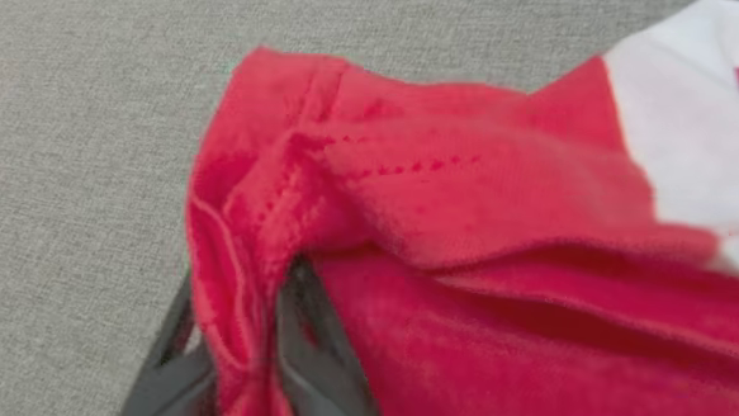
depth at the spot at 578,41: 7.8 inches
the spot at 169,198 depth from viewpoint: 7.7 inches
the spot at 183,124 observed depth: 8.4 inches
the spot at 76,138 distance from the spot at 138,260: 2.8 inches
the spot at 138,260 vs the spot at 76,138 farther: The spot at 76,138
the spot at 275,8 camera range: 9.5 inches
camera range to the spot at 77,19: 10.8 inches
